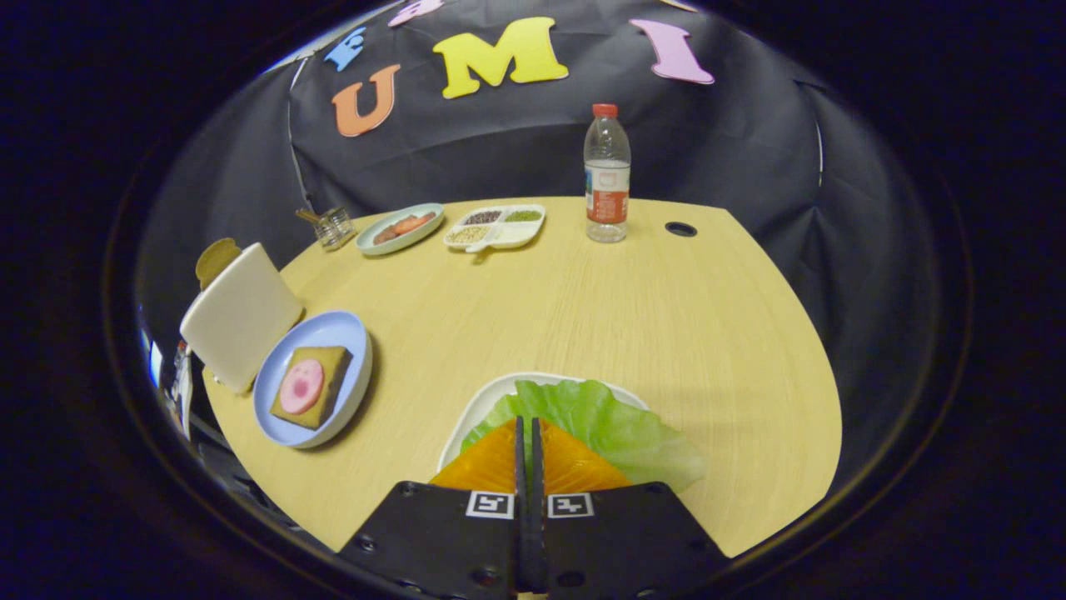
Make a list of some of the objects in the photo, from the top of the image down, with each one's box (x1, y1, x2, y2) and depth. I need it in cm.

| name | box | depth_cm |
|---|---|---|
| clear plastic bottle | [584, 104, 631, 242] | 28.5 |
| white plate | [356, 203, 444, 256] | 48.8 |
| white divided tray | [444, 204, 546, 249] | 43.4 |
| glass jar | [314, 208, 355, 252] | 49.5 |
| blue plate | [253, 311, 372, 448] | 27.5 |
| white plate | [437, 372, 649, 472] | 19.7 |

